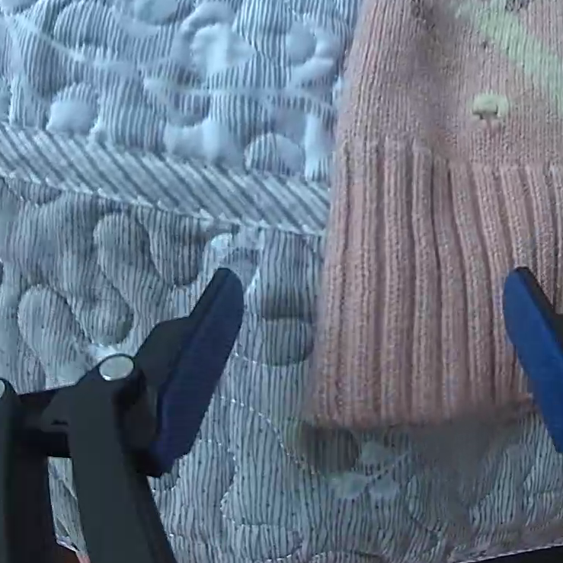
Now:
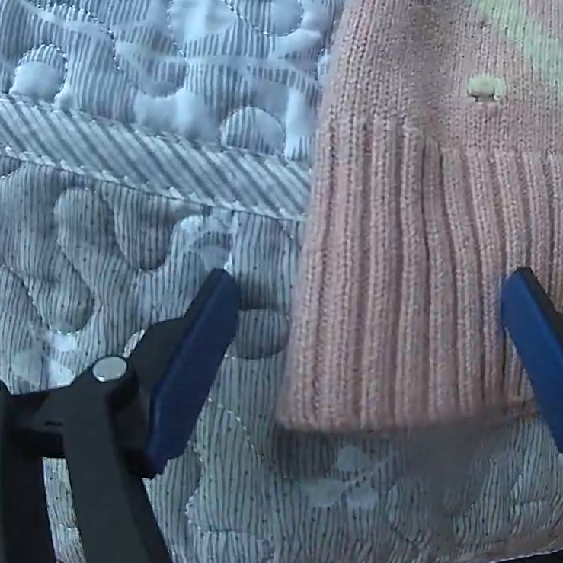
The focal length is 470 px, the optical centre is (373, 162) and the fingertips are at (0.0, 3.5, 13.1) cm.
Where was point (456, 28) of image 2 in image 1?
[460, 50]
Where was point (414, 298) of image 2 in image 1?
[427, 304]
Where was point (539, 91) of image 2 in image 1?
[540, 106]
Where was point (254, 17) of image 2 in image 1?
[270, 50]
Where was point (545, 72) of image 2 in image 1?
[546, 88]
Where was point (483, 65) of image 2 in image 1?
[486, 84]
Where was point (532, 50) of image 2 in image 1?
[533, 68]
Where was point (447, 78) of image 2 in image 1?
[453, 98]
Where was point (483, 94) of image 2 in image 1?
[487, 112]
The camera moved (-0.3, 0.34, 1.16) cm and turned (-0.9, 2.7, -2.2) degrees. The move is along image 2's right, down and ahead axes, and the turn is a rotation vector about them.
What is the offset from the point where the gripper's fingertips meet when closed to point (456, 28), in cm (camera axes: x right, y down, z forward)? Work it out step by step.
In image 1: (460, 50)
Lens distortion: too large to triangulate
Depth ≈ 14.7 cm
Right of the camera ≈ 2.7 cm
Down from the camera ≈ -4.4 cm
Offset = (right, down, depth) - fingertips = (2.7, -4.4, 14.7) - (0.0, 3.5, 13.1) = (2.7, -7.9, 1.6) cm
Is that point where the fingertips would close? no
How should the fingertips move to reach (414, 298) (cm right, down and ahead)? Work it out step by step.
In image 1: (427, 304)
Lens distortion: small
Without the rotation = (427, 304) rotated by (0.9, -2.7, 2.2) degrees = (399, 297)
Disparity in x = 399 - 414 = -15 px
Pixels from centre = 399 - 373 = 26 px
Depth = (focal length * move right - pixels from centre * move ahead) / disparity = (470 * (-0.3) - 26 * 1.16) / (-15) = (-141 - 30.16) / (-15) = -171.16 / (-15) = 11.4 cm
Right of the camera = (x - centre x) * depth / focal length = (414 - 373) * 11.4 / 470 = 1.0 cm
Down from the camera = (y - centre y) * depth / focal length = (298 - 162) * 11.4 / 470 = 3.3 cm
Offset = (right, down, depth) - fingertips = (1.0, 3.3, 11.4) - (0.0, 3.5, 13.1) = (1.0, -0.2, -1.7) cm
Is that point where the fingertips would close? yes
